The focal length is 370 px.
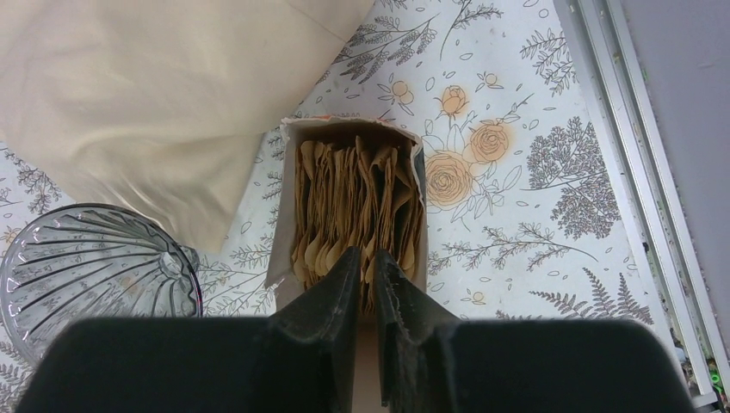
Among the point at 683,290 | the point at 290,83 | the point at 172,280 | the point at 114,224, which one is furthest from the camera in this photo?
the point at 683,290

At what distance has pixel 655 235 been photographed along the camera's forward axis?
0.968ft

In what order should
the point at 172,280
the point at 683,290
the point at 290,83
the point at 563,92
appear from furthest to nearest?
the point at 683,290, the point at 172,280, the point at 563,92, the point at 290,83

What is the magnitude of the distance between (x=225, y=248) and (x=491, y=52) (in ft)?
0.781

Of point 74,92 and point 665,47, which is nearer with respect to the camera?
point 74,92

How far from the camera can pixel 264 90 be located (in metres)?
0.226

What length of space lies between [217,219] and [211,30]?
12.2 centimetres

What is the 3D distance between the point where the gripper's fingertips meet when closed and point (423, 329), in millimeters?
80

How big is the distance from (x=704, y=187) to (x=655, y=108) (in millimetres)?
77

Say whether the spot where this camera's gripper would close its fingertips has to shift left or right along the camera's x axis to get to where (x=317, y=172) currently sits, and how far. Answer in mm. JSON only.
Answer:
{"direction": "left", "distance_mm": 22}

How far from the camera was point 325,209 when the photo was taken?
167 millimetres

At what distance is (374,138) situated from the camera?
169mm

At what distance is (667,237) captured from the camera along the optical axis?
0.977ft

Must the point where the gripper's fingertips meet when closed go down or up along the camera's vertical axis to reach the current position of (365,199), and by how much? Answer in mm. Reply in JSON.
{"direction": "up", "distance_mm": 23}

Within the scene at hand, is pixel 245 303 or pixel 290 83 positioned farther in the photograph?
pixel 245 303

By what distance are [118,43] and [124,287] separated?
17.8 cm

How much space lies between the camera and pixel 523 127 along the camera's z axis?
10.34 inches

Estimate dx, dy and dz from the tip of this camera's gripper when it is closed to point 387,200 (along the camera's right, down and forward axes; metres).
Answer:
(0.009, -0.023, 0.015)

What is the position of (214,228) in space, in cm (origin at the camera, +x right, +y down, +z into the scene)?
(-10.9, 1.3, 26.4)

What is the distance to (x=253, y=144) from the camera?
0.247m

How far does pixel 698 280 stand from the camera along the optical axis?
320 mm

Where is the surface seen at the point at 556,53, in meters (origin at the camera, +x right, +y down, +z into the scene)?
(0.130, -0.108, 0.255)

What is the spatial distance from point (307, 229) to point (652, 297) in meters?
0.279

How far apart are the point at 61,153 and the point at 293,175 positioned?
0.147 meters

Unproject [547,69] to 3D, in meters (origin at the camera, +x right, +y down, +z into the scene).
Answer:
(0.124, -0.098, 0.257)

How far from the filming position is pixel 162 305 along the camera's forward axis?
0.286 meters
